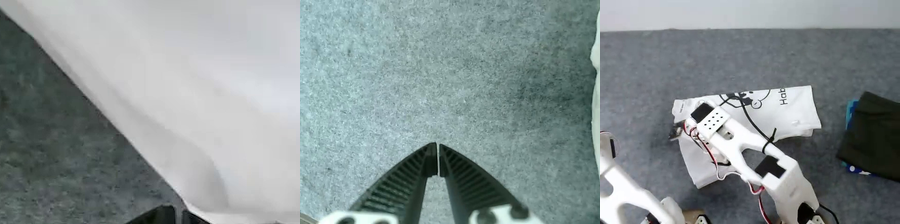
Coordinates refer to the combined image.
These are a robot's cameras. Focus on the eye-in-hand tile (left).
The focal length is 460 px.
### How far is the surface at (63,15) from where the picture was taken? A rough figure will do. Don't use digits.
Thirteen centimetres

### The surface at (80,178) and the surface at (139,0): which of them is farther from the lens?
The surface at (80,178)

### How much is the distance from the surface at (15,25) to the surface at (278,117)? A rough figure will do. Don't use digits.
Eight centimetres

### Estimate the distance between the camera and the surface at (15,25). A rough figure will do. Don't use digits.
Fourteen centimetres

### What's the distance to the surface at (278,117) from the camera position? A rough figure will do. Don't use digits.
Thirteen centimetres

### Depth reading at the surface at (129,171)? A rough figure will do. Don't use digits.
Sixteen centimetres

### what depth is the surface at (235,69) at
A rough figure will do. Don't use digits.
Thirteen centimetres

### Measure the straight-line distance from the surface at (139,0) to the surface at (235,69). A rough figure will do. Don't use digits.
Three centimetres

